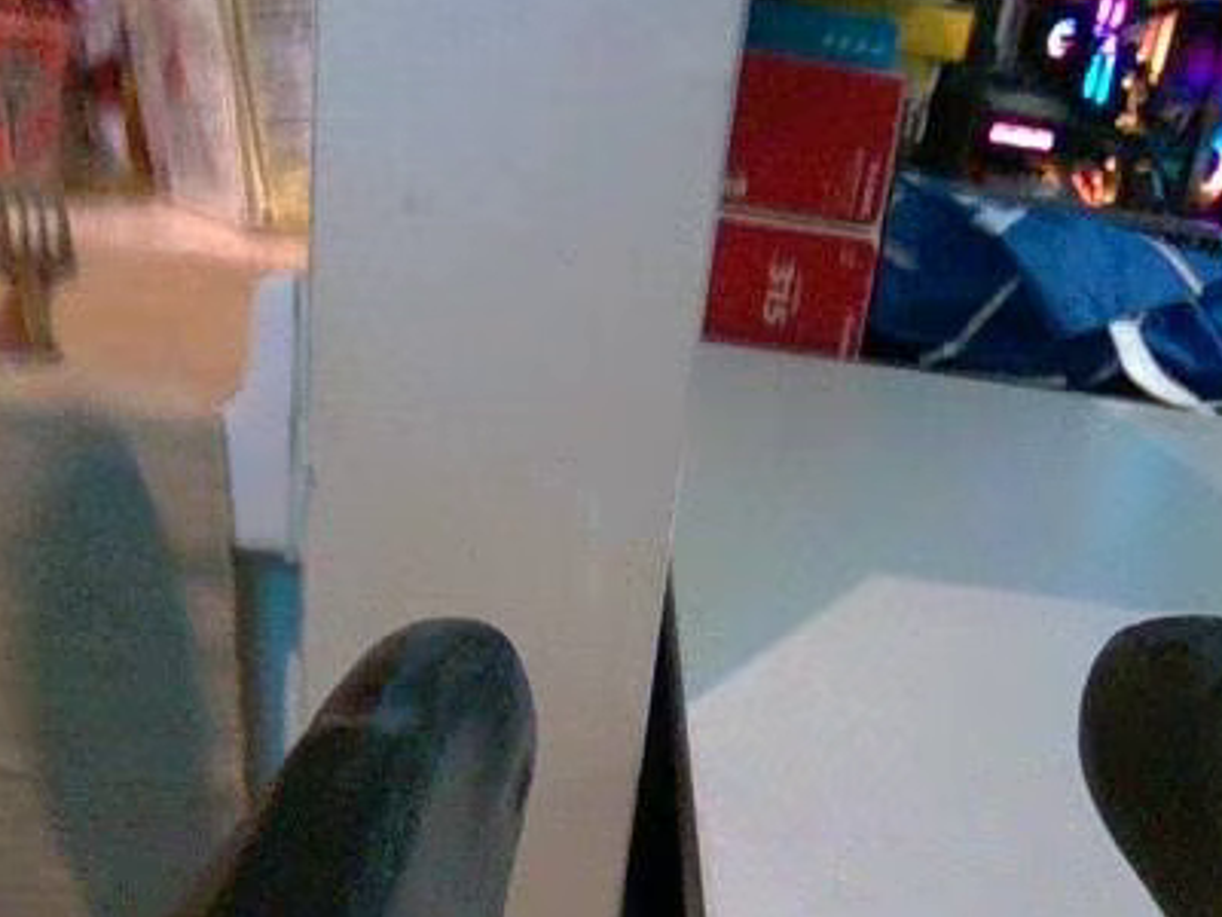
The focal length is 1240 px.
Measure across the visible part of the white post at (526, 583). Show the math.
True size ≈ 8.6 cm
Edge pixels: (304, 574), (664, 589)
Size in pixels = √((664 - 304)² + (589 - 574)²) = 360 px
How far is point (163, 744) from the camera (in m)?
0.313
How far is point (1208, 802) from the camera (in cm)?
8.5
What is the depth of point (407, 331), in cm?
27.4
